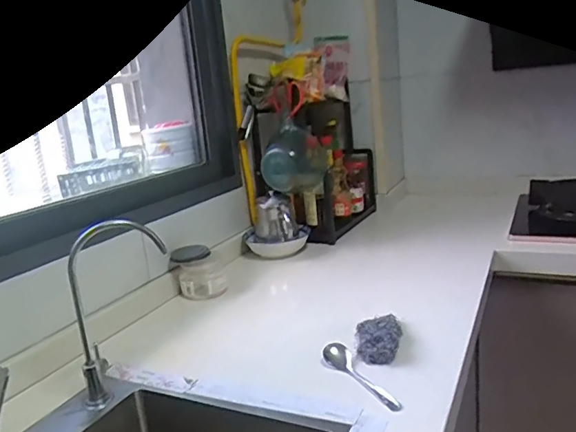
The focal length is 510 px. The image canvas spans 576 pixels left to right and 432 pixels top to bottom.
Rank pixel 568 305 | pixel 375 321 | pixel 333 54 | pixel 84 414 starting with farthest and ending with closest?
pixel 333 54 → pixel 568 305 → pixel 375 321 → pixel 84 414

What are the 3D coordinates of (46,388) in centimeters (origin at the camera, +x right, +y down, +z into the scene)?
(-33.8, 24.1, 70.6)

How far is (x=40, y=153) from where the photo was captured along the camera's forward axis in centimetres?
164.8

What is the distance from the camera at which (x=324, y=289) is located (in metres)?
1.308

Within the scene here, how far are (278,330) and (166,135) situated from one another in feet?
1.830

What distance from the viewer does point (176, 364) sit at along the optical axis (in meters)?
1.148

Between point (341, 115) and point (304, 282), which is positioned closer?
point (304, 282)

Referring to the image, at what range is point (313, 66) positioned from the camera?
1.396 metres

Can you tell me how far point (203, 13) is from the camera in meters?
1.144

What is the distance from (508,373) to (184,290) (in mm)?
852

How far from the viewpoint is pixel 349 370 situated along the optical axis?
2.384 ft

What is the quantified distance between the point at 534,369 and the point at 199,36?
3.766 feet

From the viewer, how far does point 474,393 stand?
129.9 centimetres

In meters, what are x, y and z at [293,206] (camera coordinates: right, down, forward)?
(0.013, -0.026, 1.309)

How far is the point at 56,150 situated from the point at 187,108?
0.711 metres

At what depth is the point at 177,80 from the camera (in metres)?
1.261

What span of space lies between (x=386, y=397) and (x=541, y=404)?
2.784 feet

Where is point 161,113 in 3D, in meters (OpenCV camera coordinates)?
(-0.340, -0.275, 1.359)

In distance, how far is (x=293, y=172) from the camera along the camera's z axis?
1.196 metres

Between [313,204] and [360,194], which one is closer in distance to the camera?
[313,204]

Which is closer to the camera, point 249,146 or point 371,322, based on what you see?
point 371,322

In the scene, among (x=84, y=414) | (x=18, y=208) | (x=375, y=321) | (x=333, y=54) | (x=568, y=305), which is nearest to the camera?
(x=84, y=414)

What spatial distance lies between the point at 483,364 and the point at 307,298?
0.480m
